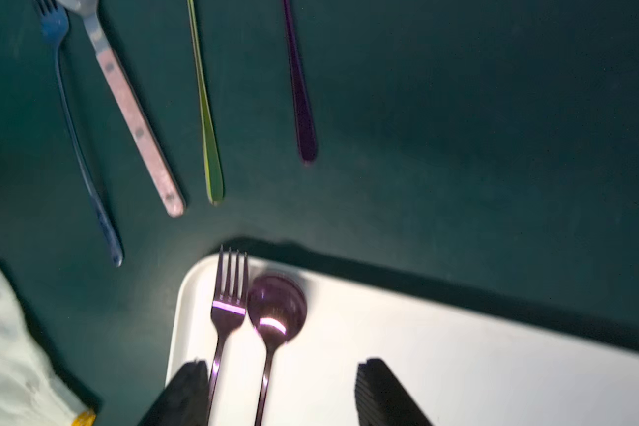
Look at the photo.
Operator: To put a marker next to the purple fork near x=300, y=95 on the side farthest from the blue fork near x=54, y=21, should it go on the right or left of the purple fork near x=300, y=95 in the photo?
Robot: Right
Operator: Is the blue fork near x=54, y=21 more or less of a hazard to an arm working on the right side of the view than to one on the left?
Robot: Less
